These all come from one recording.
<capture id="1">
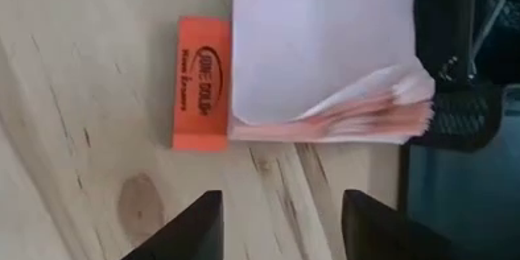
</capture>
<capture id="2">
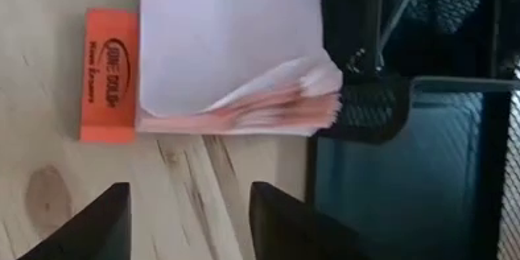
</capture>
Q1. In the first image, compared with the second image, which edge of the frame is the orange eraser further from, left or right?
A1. left

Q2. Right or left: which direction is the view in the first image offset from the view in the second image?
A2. left

